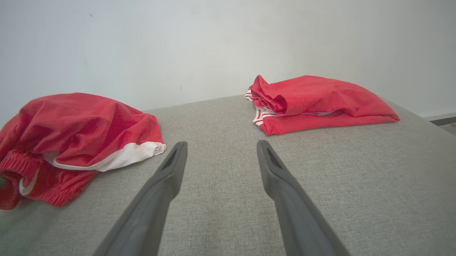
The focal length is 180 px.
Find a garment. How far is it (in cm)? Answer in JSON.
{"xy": [78, 132], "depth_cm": 21.0}
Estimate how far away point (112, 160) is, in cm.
23.7
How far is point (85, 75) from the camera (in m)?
0.548
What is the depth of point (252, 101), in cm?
38.7
